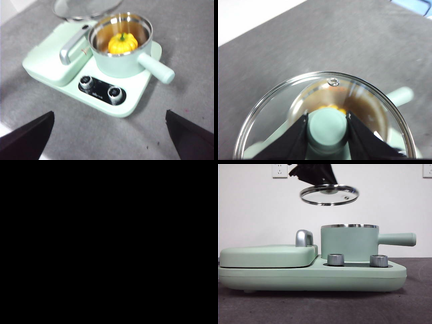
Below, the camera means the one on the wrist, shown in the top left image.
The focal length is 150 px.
[request] Pixel [190, 63] vs the yellow-orange pumpkin @ [122, 43]: is the first one nearer the camera? (Y/N)
[reply] N
[request] Pixel [173, 53] vs pixel [118, 27]: is the first one nearer the camera? (Y/N)
[reply] N
[request] Pixel [71, 9] vs pixel [139, 33]: is the first one nearer the camera? (Y/N)
[reply] N
[request] In three-dimensional space, how far apart are the yellow-orange pumpkin @ [122, 43] and the steamer @ [122, 63] in centimetres? Tell me briefly.
[reply] roughly 7.2cm
